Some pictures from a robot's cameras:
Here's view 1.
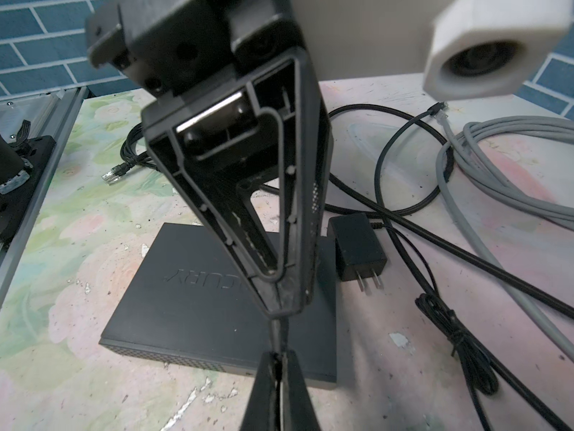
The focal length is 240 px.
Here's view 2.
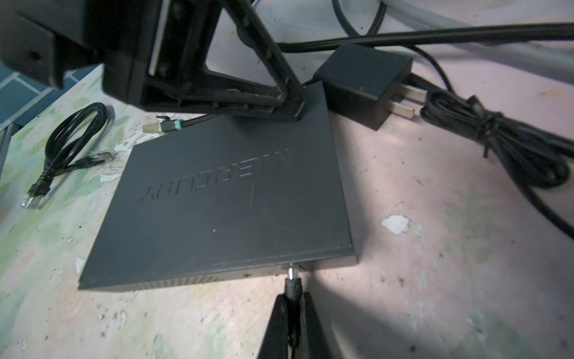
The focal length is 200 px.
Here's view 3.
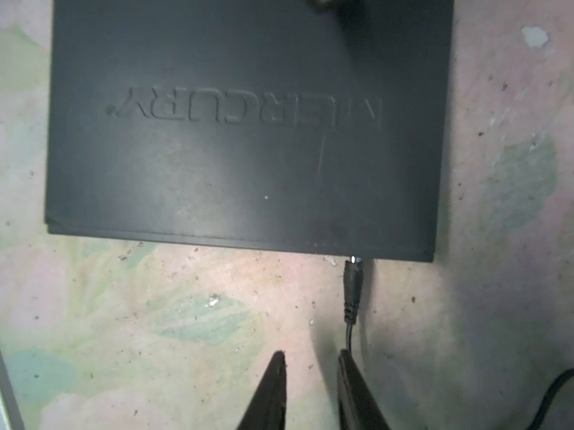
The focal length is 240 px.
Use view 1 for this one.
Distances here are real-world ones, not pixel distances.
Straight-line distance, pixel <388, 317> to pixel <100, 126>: 48.9 centimeters.
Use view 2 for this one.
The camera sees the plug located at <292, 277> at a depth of 9.2 centimeters.
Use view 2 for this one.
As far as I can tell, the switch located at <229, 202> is 11.5 centimeters from the camera.
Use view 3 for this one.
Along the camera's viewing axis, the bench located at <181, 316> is 12.8 centimeters out.
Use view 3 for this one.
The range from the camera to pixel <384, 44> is 9.9 centimeters.
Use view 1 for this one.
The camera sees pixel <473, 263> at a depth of 19.4 centimeters.
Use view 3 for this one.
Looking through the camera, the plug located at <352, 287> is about 11.1 centimeters away.
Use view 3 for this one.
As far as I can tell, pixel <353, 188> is 10.1 centimeters from the camera.
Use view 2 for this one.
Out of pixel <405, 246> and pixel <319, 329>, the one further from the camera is pixel <405, 246>.
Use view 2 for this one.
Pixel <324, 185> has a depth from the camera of 9.9 centimeters.
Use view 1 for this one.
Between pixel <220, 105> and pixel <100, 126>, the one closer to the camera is pixel <220, 105>.
